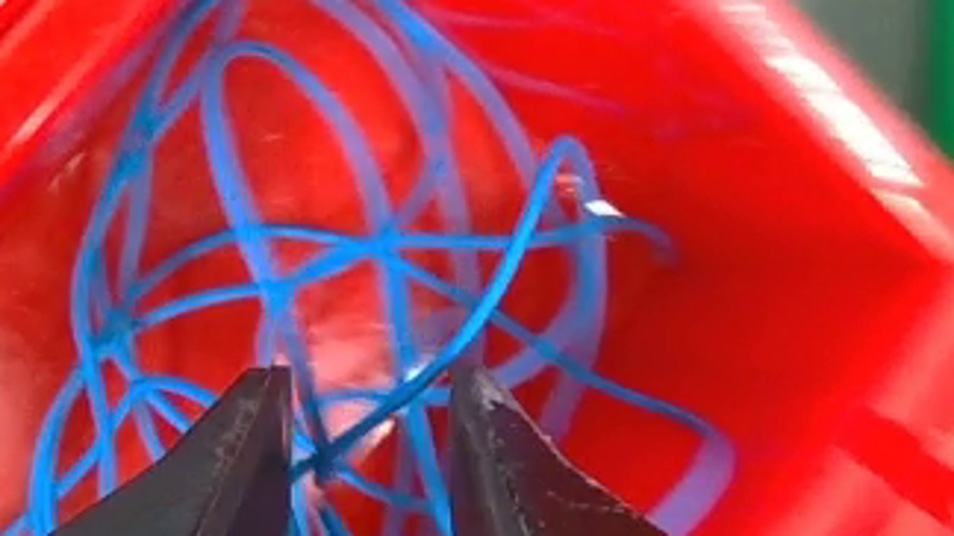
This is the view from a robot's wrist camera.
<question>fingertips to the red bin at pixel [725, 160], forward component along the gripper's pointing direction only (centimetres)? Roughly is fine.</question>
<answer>4 centimeters</answer>
